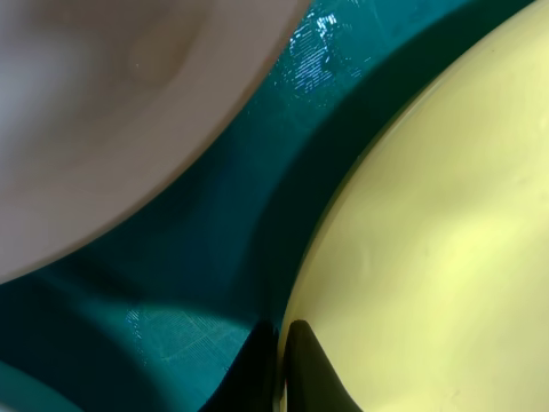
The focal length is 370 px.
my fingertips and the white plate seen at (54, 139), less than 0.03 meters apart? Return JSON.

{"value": false}

